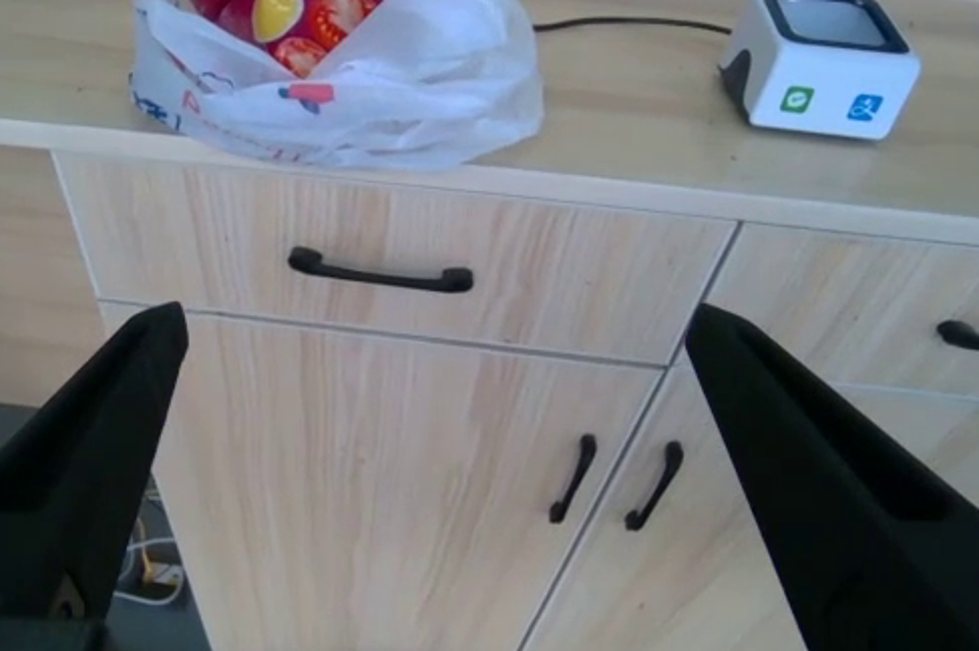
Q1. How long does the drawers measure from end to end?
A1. 44.7 cm

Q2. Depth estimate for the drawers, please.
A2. 44.7 cm

